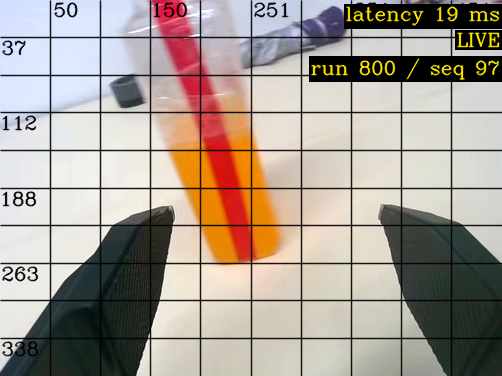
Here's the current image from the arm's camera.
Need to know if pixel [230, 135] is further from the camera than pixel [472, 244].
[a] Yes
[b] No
a
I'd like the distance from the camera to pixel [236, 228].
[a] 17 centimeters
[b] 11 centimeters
a
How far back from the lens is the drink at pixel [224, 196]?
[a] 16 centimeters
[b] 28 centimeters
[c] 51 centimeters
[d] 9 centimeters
a
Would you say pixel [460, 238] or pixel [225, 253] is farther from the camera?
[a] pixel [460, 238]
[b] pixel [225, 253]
b
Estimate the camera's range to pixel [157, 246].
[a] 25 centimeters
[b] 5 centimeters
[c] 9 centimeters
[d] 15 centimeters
c
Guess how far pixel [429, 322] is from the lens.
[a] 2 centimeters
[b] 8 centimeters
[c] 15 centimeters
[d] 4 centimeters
b
